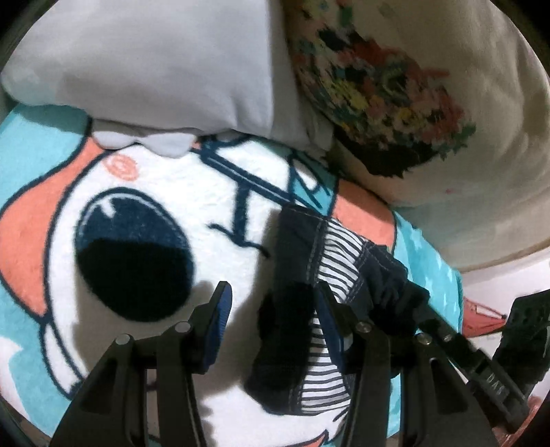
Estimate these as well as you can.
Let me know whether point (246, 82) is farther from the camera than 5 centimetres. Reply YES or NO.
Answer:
YES
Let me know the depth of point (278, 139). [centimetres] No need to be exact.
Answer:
About 20 centimetres
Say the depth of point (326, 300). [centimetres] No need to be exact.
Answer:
About 10 centimetres
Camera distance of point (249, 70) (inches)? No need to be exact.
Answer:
About 5 inches
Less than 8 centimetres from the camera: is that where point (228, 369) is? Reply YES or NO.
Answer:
NO
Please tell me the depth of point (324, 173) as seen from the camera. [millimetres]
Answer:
About 239 millimetres
